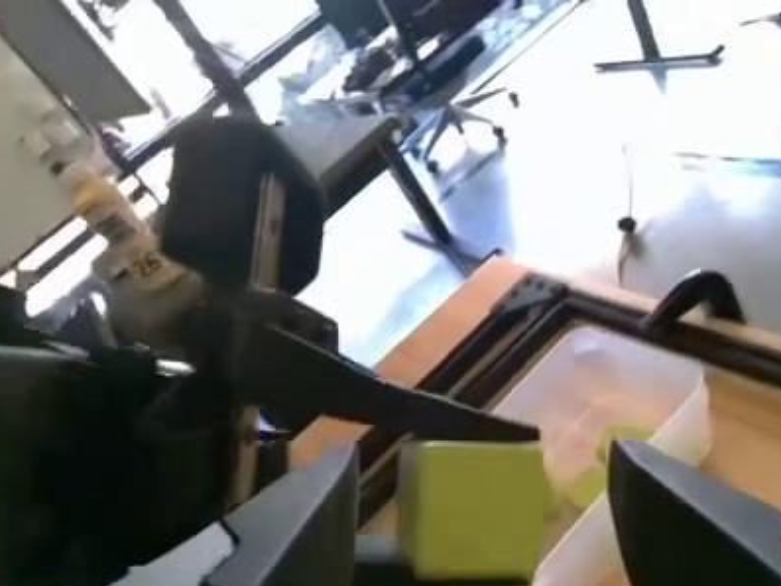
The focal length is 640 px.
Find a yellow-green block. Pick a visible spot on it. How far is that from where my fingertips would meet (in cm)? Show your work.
Where the fingertips would meet: at (489, 463), depth ≈ 10.9 cm
Yellow-green block: at (477, 492), depth ≈ 15.3 cm
Ahead = object depth − fingertip depth = 15.3 − 10.9 = 4.4 cm
Right of the fingertips ≈ 0.1 cm
Down from the fingertips ≈ 1.4 cm
Total distance = √(ahead² + right² + down²) = √(4.4² + 0.1² + 1.4²) = 4.6 cm
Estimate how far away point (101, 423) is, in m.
0.154
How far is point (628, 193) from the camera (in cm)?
238.8
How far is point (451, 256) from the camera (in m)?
2.723
